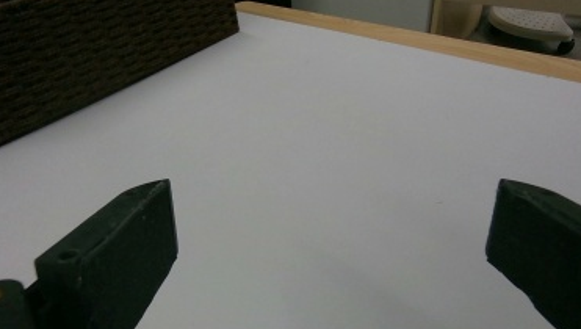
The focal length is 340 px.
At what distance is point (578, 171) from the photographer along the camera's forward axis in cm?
24.5

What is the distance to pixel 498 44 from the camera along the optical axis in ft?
5.30

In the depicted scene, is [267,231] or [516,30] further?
[516,30]

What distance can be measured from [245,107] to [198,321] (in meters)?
0.23

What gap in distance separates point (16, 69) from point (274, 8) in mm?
431

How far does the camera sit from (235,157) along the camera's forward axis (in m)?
0.31

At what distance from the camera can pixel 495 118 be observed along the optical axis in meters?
0.30

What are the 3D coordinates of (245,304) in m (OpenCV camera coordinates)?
(-0.027, 0.084, 0.204)

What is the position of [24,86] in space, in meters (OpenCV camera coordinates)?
(-0.282, -0.082, 0.368)

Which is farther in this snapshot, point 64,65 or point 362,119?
point 64,65

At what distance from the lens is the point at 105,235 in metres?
0.07

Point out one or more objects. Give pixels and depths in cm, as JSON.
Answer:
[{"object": "basket wall", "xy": [86, 54], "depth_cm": 39.8}]

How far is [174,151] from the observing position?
13.01 inches

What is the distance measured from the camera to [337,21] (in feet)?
1.88

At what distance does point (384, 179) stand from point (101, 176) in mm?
253

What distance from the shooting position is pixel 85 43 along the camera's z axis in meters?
0.39

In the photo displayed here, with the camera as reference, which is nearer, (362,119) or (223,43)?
(362,119)

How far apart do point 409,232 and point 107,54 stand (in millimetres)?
395
